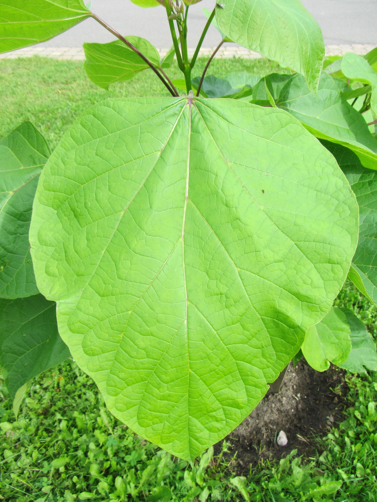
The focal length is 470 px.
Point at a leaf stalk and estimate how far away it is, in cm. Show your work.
Position in the image: (139, 52)
Opposite edges: (92, 13), (178, 94)
Apparent size = sqrt((178 - 92)^2 + (94 - 13)^2) = 118 px
Actual size ≈ 12.6 cm
Depth = focal length * actual size / apparent size = 470 * 12.6 / 118 = 50.2 cm
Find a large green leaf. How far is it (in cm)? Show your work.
Position in the image: (188, 256)
Opposite edges: (166, 449), (208, 100)
Apparent size = sqrt((208 - 166)^2 + (449 - 100)^2) = 352 px
Actual size ≈ 29.6 cm
Depth = focal length * actual size / apparent size = 470 * 29.6 / 352 = 39.5 cm
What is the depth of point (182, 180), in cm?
40.9
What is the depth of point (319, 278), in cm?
38.3
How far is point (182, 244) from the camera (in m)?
0.394
